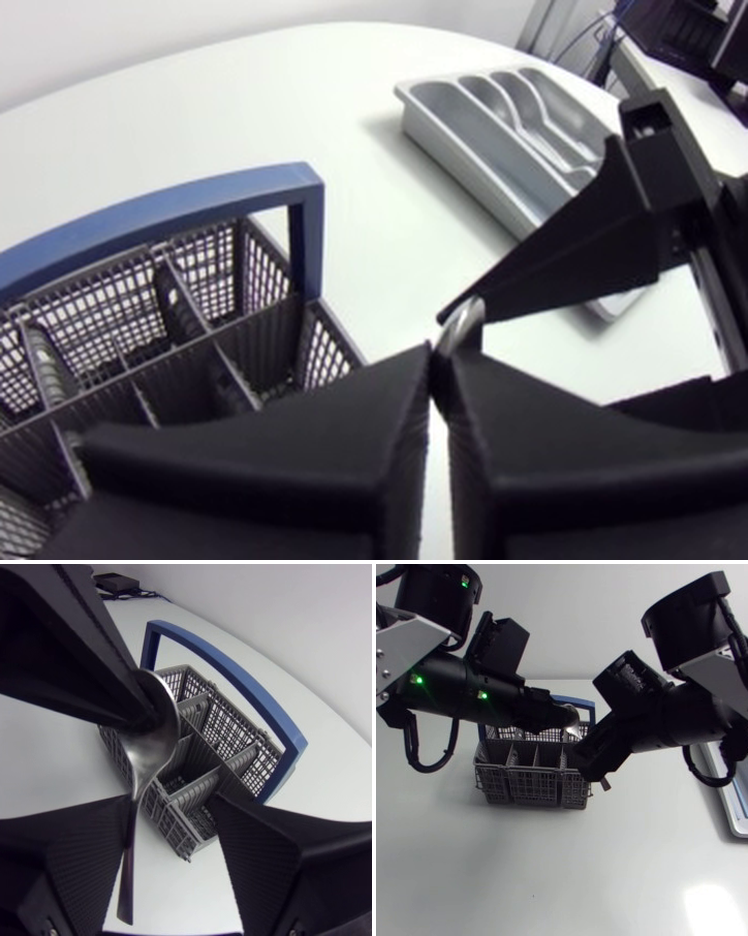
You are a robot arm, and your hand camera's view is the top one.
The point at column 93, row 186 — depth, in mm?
It's about 435 mm away.
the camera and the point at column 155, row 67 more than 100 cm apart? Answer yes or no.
No
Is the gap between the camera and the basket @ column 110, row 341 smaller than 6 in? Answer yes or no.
No
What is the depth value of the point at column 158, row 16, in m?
Roughly 0.563 m from the viewpoint.
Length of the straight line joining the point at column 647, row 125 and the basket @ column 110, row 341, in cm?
Around 32.9 cm, point to point.
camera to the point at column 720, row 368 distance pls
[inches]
The point at column 720, row 368 sits about 17.8 in away.
